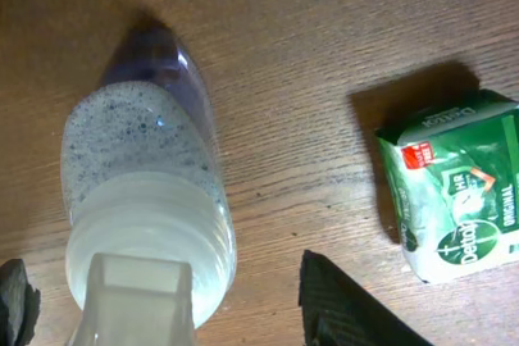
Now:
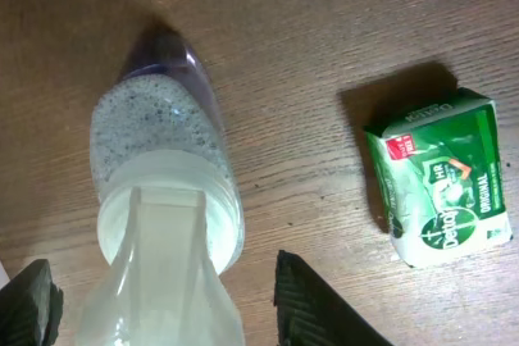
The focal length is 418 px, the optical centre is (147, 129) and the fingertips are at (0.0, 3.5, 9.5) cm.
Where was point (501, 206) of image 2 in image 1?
out of view
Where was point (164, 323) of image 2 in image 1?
out of view
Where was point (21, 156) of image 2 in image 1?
[4, 163]
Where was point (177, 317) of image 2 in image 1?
out of view
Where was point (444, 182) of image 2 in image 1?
[464, 193]
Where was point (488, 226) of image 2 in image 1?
[511, 240]
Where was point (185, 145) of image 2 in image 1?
[171, 166]
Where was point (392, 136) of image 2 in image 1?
[409, 143]
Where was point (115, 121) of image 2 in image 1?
[92, 134]
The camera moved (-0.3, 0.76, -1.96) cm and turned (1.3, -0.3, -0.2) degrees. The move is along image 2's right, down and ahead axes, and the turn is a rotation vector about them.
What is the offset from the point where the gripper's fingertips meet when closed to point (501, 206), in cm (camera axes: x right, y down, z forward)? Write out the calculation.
Match in image 1: out of view, so can't triangulate
Estimated depth ~ 21.0 cm
Right of the camera ~ 18.1 cm
Down from the camera ~ 3.9 cm
From the fingertips = (right, down, depth) - fingertips = (18.1, 3.9, 21.0) - (0.0, 3.5, 9.5) = (18.1, 0.4, 11.5) cm
Between the fingers? no
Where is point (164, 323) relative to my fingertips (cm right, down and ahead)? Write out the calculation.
Match in image 1: out of view, so can't triangulate
Estimated depth ~ 8.4 cm
Right of the camera = (x - centre x) * depth / focal length = (164 - 147) * 8.4 / 418 = 0.3 cm
Down from the camera = (y - centre y) * depth / focal length = (323 - 129) * 8.4 / 418 = 3.9 cm
From the fingertips = (right, down, depth) - fingertips = (0.3, 3.9, 8.4) - (0.0, 3.5, 9.5) = (0.3, 0.4, -1.1) cm
Between the fingers? yes
